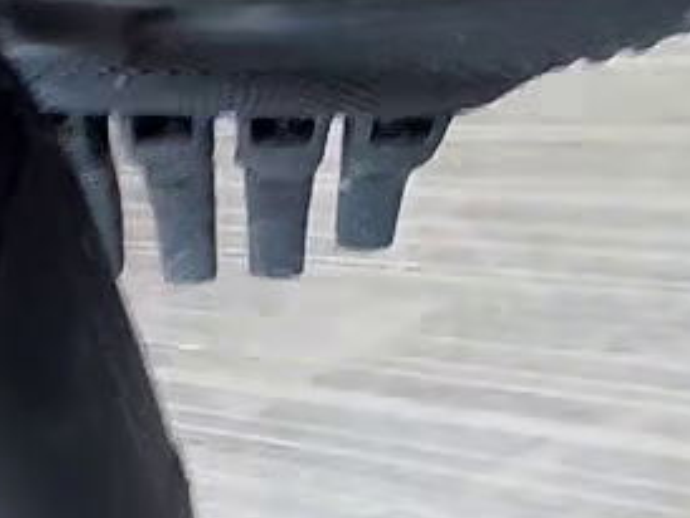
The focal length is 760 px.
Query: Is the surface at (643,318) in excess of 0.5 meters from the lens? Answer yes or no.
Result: Yes
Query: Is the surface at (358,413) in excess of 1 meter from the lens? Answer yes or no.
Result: No
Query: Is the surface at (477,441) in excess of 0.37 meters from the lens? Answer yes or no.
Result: Yes
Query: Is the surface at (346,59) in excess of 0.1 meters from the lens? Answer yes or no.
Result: No
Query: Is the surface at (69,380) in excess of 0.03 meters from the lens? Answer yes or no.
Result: Yes
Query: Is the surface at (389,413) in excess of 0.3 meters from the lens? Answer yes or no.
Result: Yes
